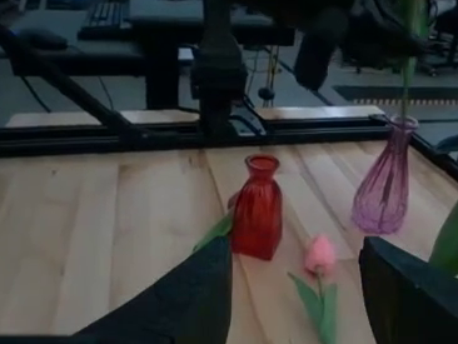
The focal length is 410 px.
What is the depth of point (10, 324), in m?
0.356
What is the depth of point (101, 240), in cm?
46.3
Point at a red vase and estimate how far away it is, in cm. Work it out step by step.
Position in the image: (255, 233)
Edge pixels: (254, 256), (265, 155)
Apparent size = sqrt((265 - 254)^2 + (256 - 155)^2) = 102 px
True size: about 11.3 cm
Distance from the camera = focal length * true size / apparent size = 410 * 11.3 / 102 = 45.4 cm
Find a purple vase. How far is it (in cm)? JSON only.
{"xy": [381, 195], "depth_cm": 50.8}
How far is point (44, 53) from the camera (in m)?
0.893
